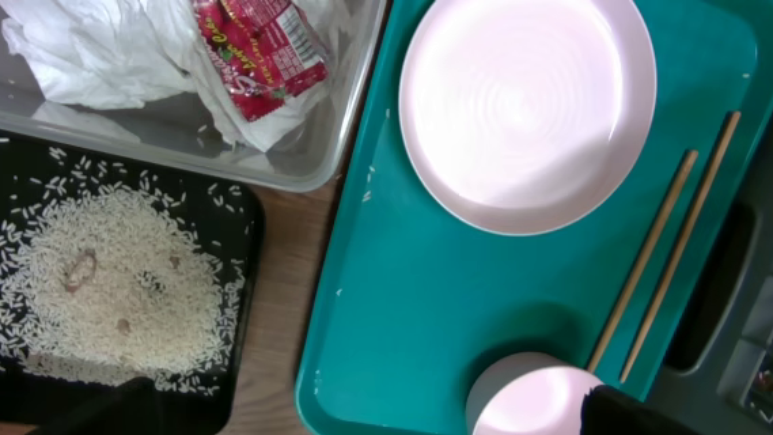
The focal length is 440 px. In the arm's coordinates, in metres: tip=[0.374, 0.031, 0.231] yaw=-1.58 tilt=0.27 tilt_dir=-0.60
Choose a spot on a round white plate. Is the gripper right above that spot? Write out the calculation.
Round white plate: at (527, 83)
Spot straight below the gripper: (322, 220)
Gap right in the image ≈ 0.149 m
Gap up in the image ≈ 0.098 m
Image right, in the arm's axes = (cos(yaw), sin(yaw)) = (cos(-1.58), sin(-1.58)) = (-0.009, -1.000)
Image up, in the arm's axes = (-sin(yaw), cos(yaw)) = (1.000, -0.009)
Move = gap right * image right + gap up * image up = 0.149 * (-0.009, -1.000) + 0.098 * (1.000, -0.009) = (0.097, -0.150) m
Goal = tip + move = (0.374, 0.031) + (0.097, -0.150) = (0.471, -0.119) m
Distance to move = sqrt(0.097^2 + (-0.150)^2) = 0.179 m
Lined up (within 0.02 m)? 0.179 >= 0.02, so no
